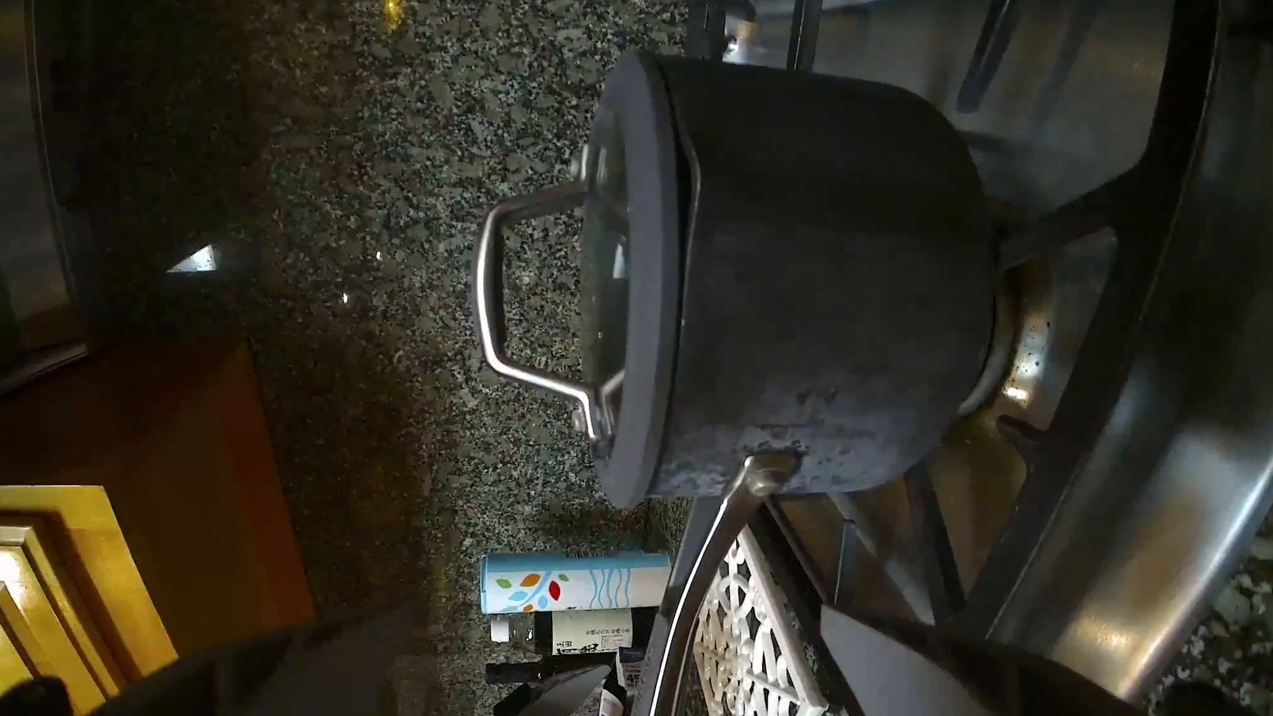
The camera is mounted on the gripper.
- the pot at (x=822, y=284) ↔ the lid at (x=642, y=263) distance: 4.5cm
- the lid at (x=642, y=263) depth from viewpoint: 14.8cm
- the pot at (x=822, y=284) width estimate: 16.0cm
